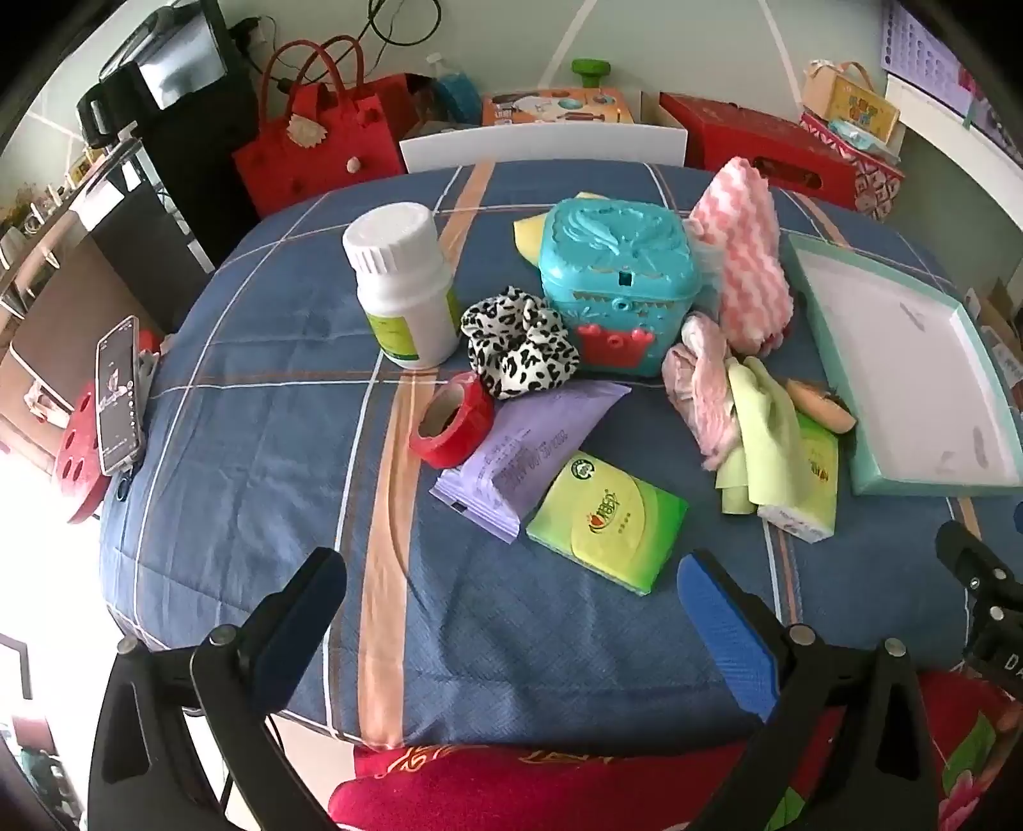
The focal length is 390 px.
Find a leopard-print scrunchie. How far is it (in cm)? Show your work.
Pixel: (518, 342)
Edge pixels: (470, 368), (562, 322)
Span in the image = sqrt((562 - 470)**2 + (368 - 322)**2) = 103 px
Physical span ~ 5.3 cm
Depth = focal length * physical span / span in the image = 390 * 5.3 / 103 = 20.1 cm
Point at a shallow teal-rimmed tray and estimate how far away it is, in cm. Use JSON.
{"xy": [825, 301], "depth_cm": 24.1}
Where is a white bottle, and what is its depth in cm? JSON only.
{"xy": [400, 288], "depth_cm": 19.4}
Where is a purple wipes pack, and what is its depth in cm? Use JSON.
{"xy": [531, 448], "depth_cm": 18.0}
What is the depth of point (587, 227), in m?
0.17
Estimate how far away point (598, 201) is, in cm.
18.8
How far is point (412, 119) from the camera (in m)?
0.46
